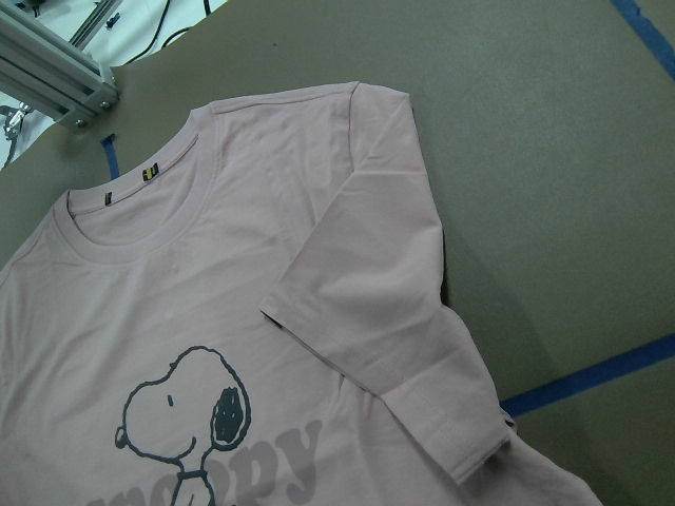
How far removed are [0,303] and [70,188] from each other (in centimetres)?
13.0

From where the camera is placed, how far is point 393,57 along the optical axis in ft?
1.17

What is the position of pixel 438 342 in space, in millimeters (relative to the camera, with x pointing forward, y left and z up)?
(286, -58, -53)

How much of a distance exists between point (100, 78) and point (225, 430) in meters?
0.33

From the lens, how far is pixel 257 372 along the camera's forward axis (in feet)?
1.10

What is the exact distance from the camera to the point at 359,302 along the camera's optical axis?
1.038 ft

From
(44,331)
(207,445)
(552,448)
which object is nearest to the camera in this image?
(552,448)

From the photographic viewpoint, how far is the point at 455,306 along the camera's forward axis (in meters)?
0.29

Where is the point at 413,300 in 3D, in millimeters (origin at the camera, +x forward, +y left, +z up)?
(299, -46, -30)

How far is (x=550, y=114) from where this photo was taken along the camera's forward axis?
298mm

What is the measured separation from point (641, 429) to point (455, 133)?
0.20 m

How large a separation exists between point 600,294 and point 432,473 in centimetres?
13.6

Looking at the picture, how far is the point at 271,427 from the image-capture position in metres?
0.32

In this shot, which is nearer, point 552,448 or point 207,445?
point 552,448

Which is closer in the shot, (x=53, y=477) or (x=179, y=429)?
(x=179, y=429)

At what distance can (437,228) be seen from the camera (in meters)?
0.31

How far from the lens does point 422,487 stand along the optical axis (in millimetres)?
275

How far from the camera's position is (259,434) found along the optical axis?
32.3cm

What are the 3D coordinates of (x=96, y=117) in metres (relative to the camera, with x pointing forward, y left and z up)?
(0.473, 0.235, 0.130)

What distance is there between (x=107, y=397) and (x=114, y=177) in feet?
0.64

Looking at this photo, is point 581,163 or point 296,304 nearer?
point 581,163

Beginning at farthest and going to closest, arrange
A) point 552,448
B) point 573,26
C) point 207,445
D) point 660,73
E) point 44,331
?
point 44,331, point 207,445, point 573,26, point 660,73, point 552,448

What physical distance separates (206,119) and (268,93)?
6.1 centimetres
